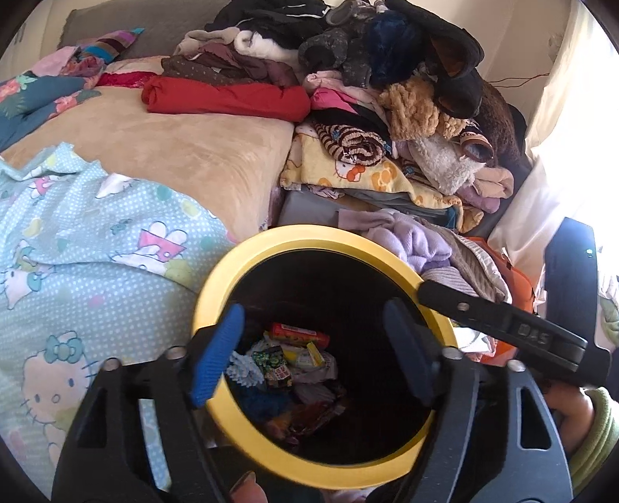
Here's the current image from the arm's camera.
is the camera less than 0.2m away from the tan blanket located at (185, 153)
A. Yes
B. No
B. No

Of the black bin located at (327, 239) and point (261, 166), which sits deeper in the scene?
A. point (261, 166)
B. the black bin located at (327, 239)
A. point (261, 166)

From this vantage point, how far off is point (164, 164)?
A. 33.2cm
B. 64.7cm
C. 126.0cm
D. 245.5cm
A. 33.2cm

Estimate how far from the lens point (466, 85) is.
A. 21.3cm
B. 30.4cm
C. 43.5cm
C. 43.5cm

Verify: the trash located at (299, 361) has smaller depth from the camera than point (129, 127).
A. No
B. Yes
B. Yes

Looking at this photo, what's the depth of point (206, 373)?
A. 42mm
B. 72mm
B. 72mm

